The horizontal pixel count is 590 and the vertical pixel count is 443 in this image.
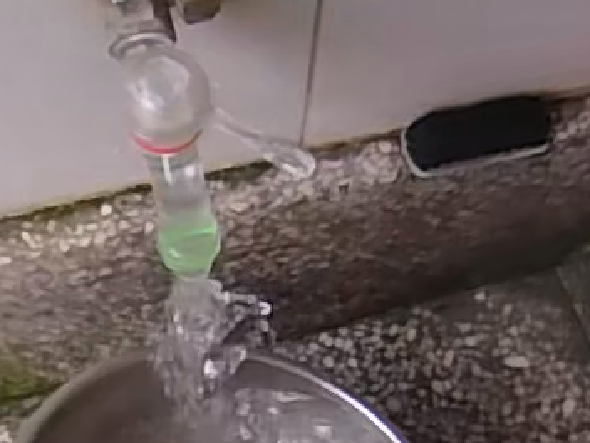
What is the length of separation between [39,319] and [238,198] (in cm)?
14.6

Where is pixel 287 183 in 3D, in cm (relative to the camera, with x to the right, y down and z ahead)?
(-0.4, -2.0, 54.3)

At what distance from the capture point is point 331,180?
1.794 feet

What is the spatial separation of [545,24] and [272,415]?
0.261 m

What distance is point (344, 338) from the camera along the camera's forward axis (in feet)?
2.377

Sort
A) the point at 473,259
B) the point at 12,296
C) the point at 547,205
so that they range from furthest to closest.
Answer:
the point at 473,259 > the point at 547,205 > the point at 12,296

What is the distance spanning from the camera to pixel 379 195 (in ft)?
1.825

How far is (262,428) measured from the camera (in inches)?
22.49

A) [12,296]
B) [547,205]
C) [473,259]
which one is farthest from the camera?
[473,259]

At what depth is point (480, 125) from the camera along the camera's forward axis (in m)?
0.546

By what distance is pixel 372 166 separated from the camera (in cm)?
55.2

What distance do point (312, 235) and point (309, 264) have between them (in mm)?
38

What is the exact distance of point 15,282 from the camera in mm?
537

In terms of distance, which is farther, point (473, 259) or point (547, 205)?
point (473, 259)

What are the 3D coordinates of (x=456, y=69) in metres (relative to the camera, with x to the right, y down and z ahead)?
(0.088, -0.082, 0.556)

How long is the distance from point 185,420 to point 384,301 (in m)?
0.206

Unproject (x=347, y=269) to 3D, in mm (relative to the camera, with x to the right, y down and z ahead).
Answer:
(34, 31, 643)

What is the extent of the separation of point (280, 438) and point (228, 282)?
0.333 ft

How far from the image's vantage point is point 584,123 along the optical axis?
572 millimetres

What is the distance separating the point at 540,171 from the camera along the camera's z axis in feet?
1.926

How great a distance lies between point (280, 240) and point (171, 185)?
0.234 metres

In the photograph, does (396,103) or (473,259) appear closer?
(396,103)
